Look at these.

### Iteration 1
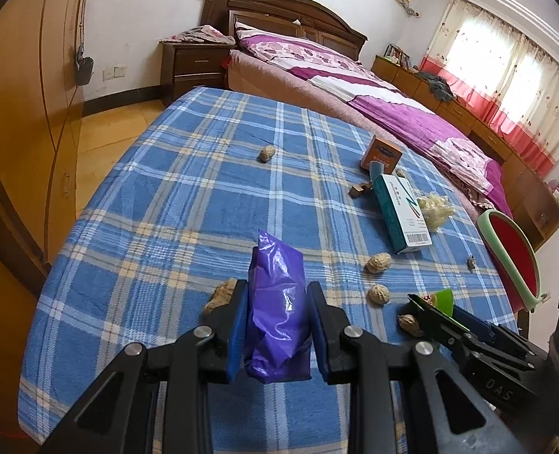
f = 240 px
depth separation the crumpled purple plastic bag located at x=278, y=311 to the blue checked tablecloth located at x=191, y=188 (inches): 4
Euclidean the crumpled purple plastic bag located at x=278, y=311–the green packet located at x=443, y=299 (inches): 7

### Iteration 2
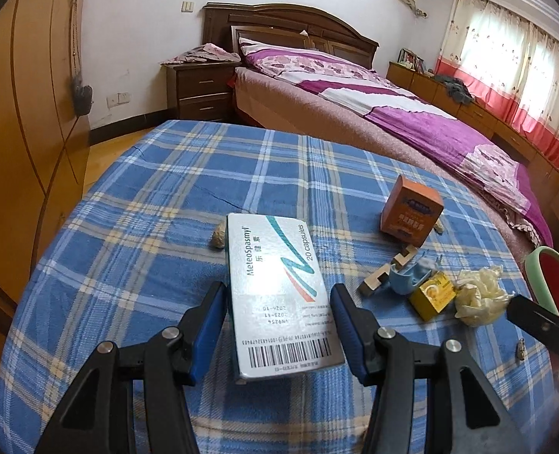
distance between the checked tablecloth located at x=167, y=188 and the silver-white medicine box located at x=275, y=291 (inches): 6

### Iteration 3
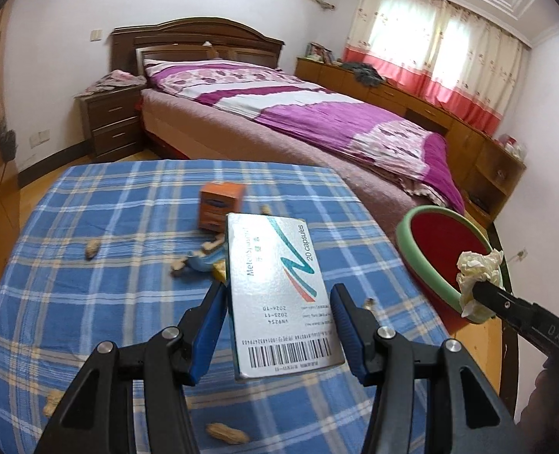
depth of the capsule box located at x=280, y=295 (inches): 4
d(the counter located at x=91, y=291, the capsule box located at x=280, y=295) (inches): 8
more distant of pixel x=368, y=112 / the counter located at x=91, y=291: pixel x=368, y=112

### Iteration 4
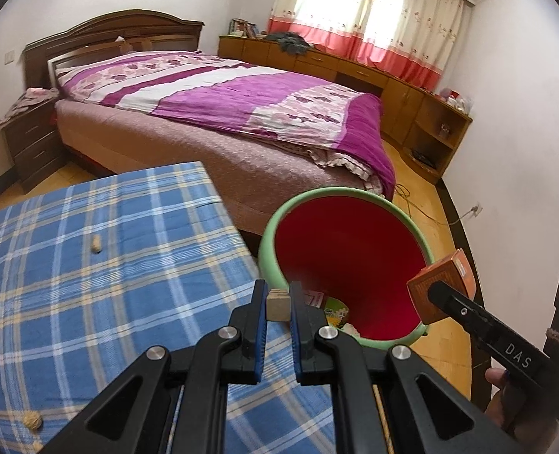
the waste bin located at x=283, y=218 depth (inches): 12
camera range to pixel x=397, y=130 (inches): 91
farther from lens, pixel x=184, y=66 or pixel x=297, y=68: pixel x=297, y=68
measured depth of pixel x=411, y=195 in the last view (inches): 66
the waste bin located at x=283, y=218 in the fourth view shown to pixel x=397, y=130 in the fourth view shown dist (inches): 105
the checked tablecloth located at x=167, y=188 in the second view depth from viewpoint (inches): 8
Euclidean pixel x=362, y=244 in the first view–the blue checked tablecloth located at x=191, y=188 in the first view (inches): 7
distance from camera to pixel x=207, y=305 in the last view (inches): 9
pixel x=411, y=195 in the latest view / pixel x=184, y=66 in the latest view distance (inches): 82
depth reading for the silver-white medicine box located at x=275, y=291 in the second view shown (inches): 4
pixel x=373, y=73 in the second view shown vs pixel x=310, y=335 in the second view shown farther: pixel x=373, y=73 in the second view shown
